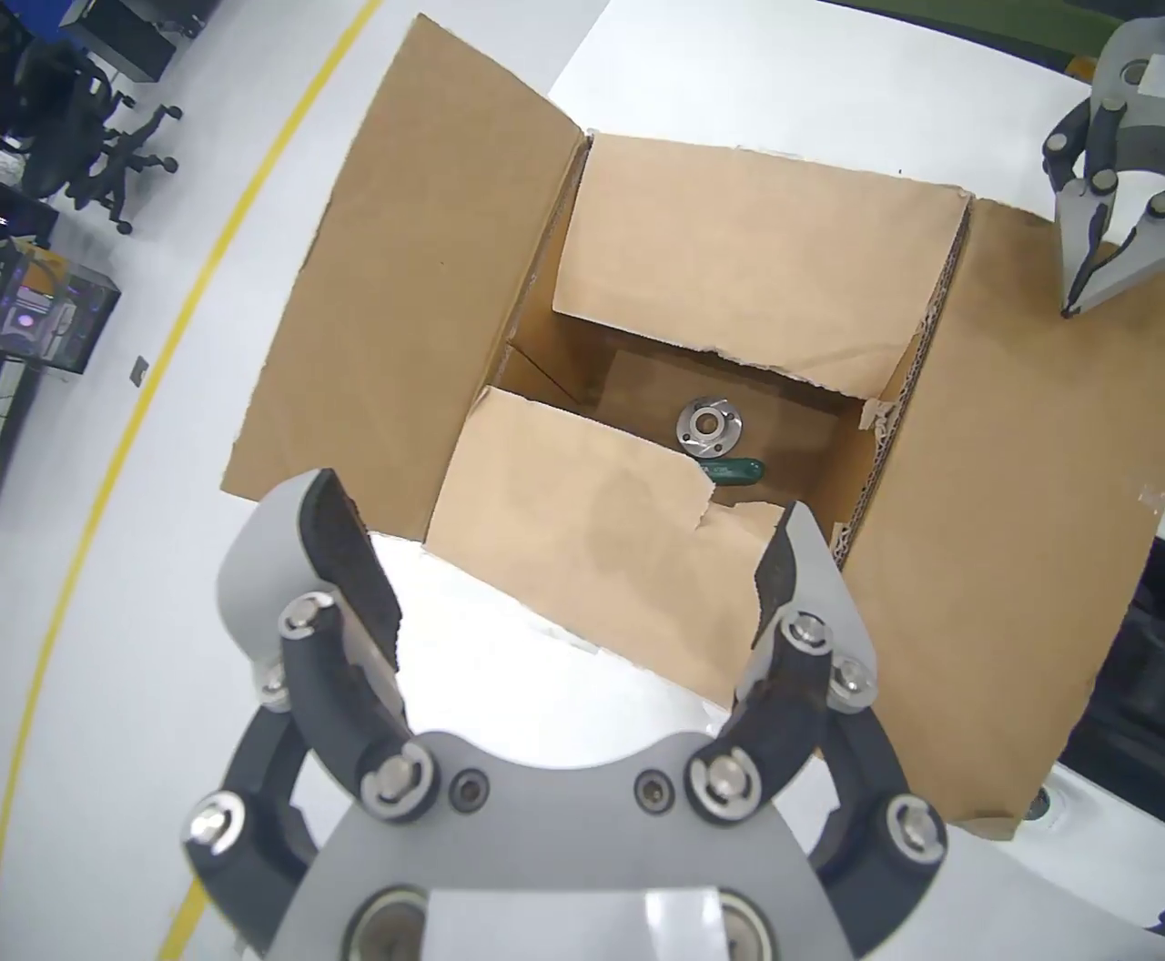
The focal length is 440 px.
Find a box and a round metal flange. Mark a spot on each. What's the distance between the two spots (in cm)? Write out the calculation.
Box: pixel (507, 311), depth ≈ 29.3 cm
Round metal flange: pixel (710, 425), depth ≈ 39.4 cm
Offset in the image plane ≈ 18.2 cm
Depth offset = 39.4 - 29.3 = 10.1 cm
Total distance = √(offset in the image plane² + depth offset²) = √(18.2² + 10.1²) = 20.8 cm
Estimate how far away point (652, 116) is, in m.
0.45
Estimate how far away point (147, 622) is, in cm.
156.0
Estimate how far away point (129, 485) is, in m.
1.69
